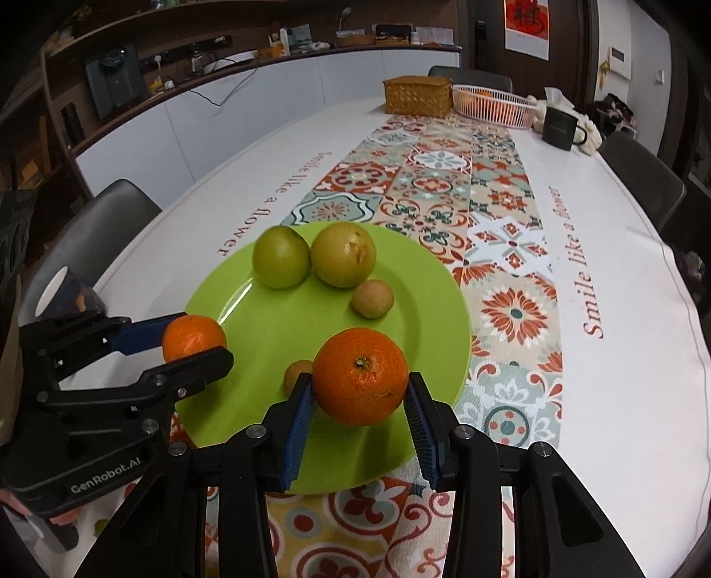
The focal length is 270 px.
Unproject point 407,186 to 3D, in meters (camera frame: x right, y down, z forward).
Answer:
(0.058, -0.146, 0.310)

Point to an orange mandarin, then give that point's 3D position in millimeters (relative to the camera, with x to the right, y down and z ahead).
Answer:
(193,338), at (-90, 18, 129)

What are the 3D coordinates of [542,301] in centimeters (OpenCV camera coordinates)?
(15.2, -0.4, 19.2)

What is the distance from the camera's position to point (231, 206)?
33.2 cm

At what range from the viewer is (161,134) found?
625 millimetres

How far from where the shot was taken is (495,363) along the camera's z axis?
16.6cm

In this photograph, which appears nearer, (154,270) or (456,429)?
(456,429)

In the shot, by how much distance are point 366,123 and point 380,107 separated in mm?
195

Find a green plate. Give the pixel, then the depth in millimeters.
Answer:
(460, 311), 169 millimeters

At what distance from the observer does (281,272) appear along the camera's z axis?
192 mm

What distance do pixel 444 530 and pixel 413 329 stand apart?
0.128 m

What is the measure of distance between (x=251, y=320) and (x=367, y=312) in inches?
3.60

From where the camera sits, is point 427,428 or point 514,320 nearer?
point 427,428

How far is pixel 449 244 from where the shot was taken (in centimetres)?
24.0

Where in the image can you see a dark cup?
(67, 294)

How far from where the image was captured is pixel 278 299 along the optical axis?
0.211m

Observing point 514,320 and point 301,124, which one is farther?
point 301,124

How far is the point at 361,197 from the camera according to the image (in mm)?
304

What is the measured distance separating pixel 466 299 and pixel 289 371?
13.9 cm

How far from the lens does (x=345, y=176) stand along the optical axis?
1.128 feet
